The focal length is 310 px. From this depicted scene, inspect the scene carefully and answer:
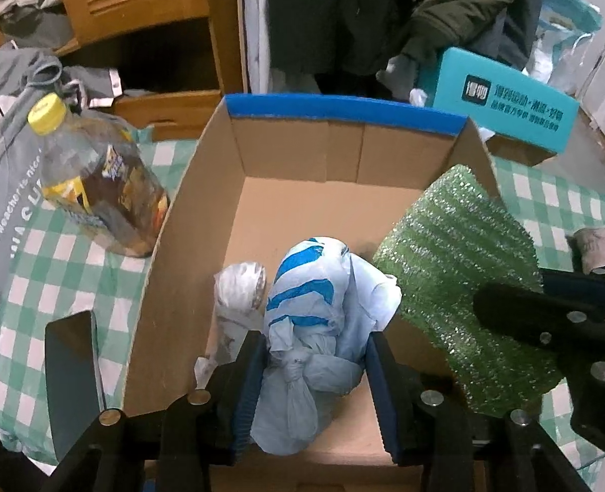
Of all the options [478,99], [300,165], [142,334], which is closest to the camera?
[142,334]

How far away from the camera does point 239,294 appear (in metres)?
0.230

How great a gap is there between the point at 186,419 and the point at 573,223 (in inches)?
19.93

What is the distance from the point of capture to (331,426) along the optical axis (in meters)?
0.217

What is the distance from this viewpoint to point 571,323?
65mm

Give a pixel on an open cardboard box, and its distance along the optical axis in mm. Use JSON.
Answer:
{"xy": [346, 157], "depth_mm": 300}

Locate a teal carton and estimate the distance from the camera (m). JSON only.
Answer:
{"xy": [501, 107], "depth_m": 0.438}

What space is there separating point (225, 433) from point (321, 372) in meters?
0.046

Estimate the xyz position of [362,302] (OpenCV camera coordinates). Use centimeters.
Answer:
(2.4, 2.2, 11.8)

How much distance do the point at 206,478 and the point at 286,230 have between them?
0.873 feet

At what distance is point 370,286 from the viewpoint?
121 mm

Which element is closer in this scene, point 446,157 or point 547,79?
point 446,157

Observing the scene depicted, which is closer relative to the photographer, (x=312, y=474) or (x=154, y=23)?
(x=312, y=474)

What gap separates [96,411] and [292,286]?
25.4 centimetres

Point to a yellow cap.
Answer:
(48, 115)

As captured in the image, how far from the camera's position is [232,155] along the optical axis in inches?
11.60

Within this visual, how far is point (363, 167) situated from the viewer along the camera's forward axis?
12.16 inches

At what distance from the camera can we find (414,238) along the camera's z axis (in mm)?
132

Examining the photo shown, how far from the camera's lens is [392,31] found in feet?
1.527

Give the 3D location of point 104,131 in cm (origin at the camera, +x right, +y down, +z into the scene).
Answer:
(-15.7, -9.2, 19.4)
